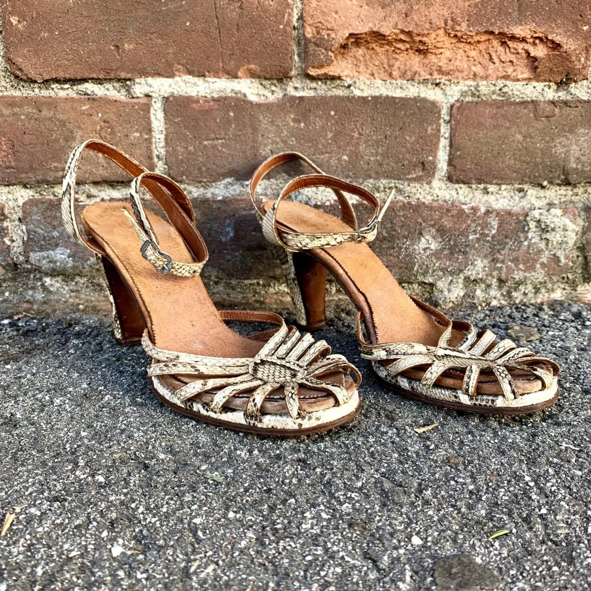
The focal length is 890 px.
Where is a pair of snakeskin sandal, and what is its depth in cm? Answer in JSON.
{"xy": [285, 355], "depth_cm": 53.2}
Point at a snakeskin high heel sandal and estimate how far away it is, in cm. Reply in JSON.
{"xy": [390, 311], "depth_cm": 60.0}
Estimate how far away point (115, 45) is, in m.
0.610
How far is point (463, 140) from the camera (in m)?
0.634
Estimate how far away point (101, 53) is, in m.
0.612
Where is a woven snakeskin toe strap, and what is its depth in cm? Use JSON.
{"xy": [259, 369], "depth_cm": 52.0}
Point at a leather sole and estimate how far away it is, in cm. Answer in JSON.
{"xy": [265, 420], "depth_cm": 50.2}
